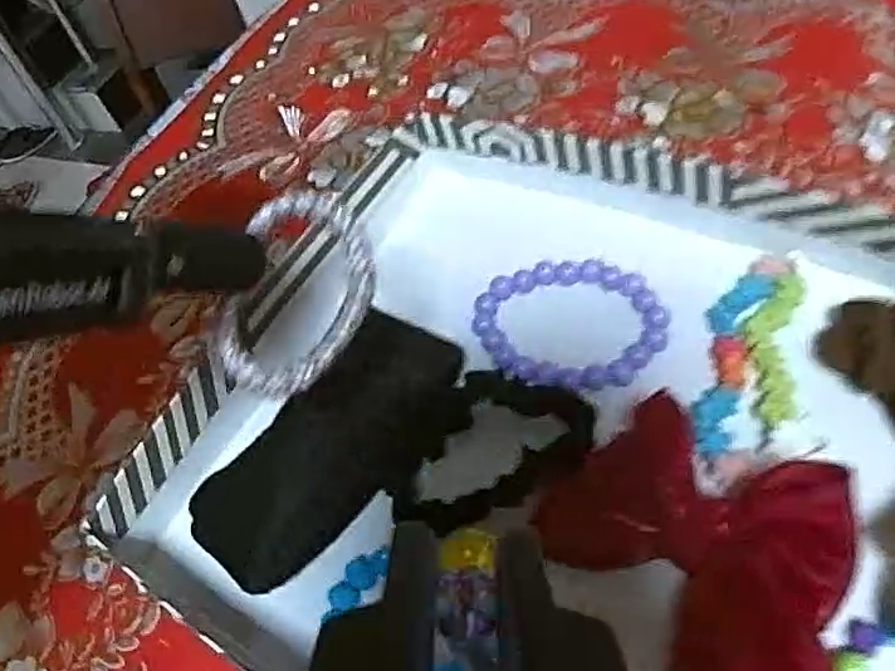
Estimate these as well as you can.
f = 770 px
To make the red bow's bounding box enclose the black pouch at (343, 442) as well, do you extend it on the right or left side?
left

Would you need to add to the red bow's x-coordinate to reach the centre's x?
no

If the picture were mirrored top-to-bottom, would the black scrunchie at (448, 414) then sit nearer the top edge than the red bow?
no

